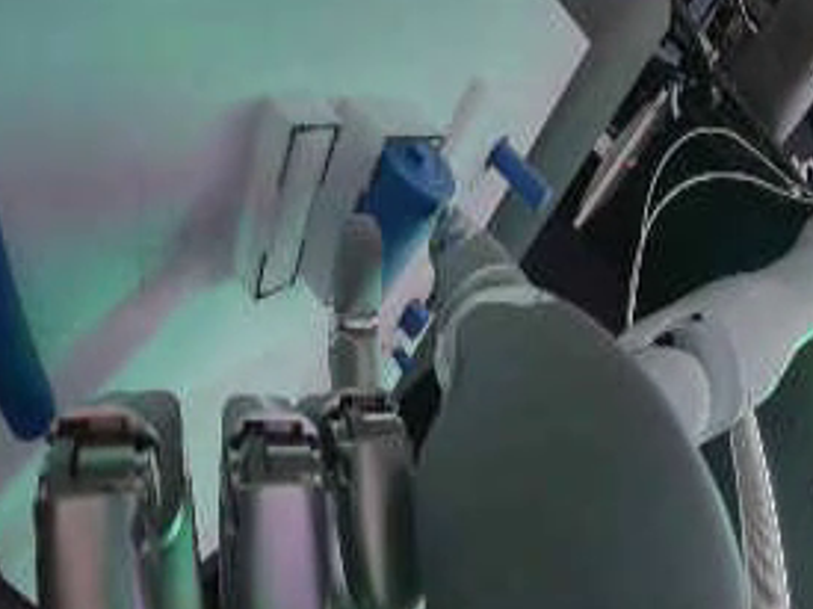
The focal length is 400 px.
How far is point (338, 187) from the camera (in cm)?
12.2
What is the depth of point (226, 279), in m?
0.13
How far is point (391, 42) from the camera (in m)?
0.12
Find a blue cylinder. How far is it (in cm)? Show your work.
Pixel: (412, 181)
Endpoints: (368, 192), (429, 227)
Size in the image = sqrt((429 - 368)**2 + (227 - 192)**2) = 70 px
True size ~ 2.3 cm
Depth = focal length * true size / size in the image = 400 * 2.3 / 70 = 13.1 cm
